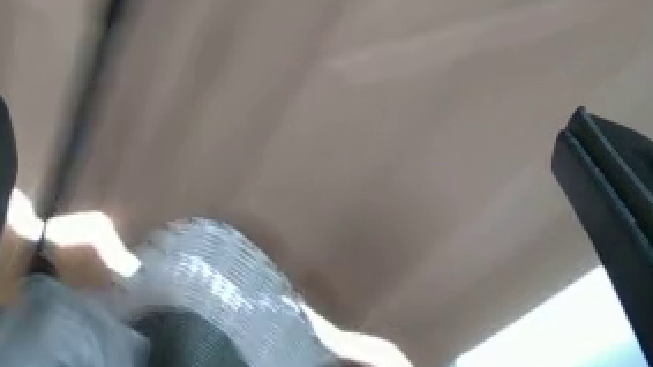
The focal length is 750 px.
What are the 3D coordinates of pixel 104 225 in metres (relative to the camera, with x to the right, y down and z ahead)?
(-0.357, 0.068, 1.170)

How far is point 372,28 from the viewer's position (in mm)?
929

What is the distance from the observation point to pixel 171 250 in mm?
815

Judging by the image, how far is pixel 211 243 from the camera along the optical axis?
2.657ft

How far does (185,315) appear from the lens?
0.892 m

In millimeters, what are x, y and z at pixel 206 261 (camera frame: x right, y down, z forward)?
(-134, 88, 823)

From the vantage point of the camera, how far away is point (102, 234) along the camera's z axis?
45.61 inches

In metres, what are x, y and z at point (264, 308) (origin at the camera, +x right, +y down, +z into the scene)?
(-0.069, 0.135, 0.807)

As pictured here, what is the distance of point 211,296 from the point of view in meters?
0.844

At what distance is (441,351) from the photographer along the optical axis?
4.247 ft

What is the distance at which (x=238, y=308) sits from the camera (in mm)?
828

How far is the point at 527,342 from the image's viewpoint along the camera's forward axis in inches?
46.01
